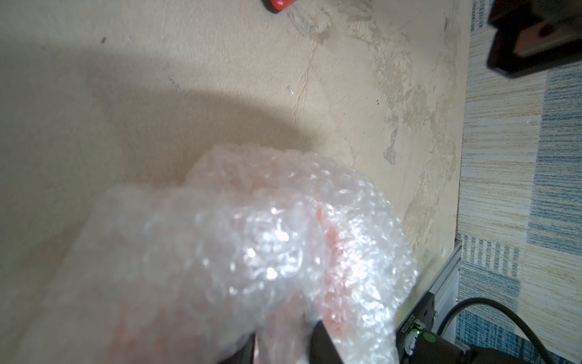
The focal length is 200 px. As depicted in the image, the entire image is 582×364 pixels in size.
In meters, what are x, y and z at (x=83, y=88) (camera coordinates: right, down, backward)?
(-0.081, -0.034, -0.083)

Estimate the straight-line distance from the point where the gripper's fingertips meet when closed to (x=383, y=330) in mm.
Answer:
52

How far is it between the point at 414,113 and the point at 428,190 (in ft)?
0.46

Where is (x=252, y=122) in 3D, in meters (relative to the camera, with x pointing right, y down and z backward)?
(-0.019, -0.032, -0.129)

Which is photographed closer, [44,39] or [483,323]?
[44,39]

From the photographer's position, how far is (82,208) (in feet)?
0.28

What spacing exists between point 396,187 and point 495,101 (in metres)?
0.37

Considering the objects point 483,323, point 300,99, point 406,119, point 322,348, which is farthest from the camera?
point 483,323

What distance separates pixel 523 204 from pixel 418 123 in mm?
356

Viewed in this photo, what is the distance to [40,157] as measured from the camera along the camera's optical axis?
0.257 ft

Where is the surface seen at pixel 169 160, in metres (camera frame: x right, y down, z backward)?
(-0.057, -0.008, -0.104)

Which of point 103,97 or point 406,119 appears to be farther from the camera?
point 406,119

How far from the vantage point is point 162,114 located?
9.9 cm

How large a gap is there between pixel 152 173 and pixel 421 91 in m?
0.33

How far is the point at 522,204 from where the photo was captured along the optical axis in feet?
1.38

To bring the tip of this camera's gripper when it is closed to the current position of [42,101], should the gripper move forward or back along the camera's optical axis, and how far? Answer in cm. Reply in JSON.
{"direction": "back", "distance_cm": 1.8}

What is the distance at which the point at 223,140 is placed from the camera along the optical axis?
0.12m

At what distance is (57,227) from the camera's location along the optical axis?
0.08 metres

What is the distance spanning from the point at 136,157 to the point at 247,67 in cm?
7.6

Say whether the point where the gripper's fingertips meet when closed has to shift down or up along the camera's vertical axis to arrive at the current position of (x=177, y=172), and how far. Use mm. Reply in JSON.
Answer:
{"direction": "up", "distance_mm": 53}

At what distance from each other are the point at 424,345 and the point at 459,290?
1.174 feet

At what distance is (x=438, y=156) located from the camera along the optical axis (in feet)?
1.15

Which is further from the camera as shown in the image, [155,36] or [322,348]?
[155,36]

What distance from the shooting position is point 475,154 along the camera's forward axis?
46.1 centimetres

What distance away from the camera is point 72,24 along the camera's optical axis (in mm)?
79

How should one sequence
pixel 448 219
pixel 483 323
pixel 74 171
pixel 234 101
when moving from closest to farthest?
pixel 74 171, pixel 234 101, pixel 448 219, pixel 483 323

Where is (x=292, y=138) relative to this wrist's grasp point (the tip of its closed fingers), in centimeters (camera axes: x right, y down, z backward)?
(0.8, -7.7, -5.6)
